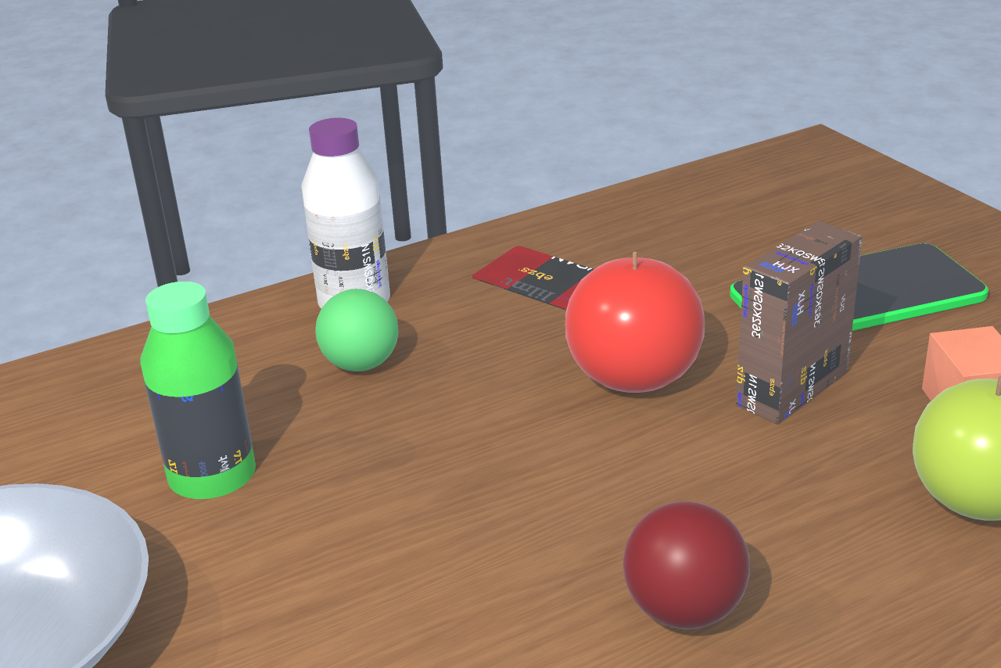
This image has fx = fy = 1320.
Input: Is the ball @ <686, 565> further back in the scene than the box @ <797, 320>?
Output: No.
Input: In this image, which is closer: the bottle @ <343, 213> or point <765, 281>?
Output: Point <765, 281>.
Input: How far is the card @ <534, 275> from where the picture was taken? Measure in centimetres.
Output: 90.0cm.
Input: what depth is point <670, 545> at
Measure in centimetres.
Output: 58.3cm.
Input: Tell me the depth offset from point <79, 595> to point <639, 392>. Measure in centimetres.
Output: 12.1cm.
